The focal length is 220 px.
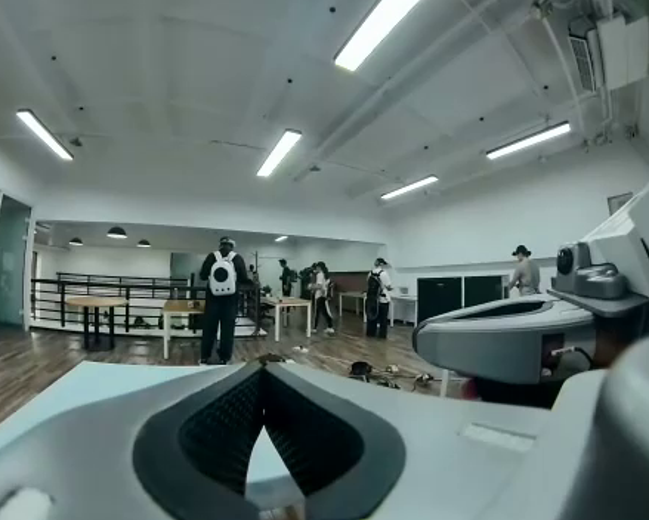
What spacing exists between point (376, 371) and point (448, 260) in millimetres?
3433

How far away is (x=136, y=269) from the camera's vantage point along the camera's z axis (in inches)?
203.87

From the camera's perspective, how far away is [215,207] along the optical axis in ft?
12.887

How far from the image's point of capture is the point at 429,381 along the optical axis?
248.4 centimetres

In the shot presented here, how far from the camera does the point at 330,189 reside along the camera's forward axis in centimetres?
552.8

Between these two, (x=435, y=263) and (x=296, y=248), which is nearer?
(x=435, y=263)

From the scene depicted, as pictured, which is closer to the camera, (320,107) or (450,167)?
(320,107)

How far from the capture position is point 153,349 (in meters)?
2.582

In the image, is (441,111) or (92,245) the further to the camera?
(92,245)

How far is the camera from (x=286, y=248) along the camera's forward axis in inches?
246.60

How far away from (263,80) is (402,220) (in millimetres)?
4858

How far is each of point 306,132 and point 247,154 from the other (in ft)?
4.131

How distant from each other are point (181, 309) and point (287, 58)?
351.0 centimetres

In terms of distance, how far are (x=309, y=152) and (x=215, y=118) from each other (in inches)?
72.14

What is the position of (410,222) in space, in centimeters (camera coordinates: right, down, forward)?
(226.6, -96.6, 591.6)

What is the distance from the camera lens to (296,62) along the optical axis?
208.1 centimetres

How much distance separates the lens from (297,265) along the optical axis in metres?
6.414

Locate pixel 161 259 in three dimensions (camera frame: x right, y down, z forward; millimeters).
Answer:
(-4860, -1, 5558)

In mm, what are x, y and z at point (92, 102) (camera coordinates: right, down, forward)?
(-3078, -2305, 1607)

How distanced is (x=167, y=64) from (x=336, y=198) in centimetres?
450.9

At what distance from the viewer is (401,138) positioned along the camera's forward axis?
3504mm
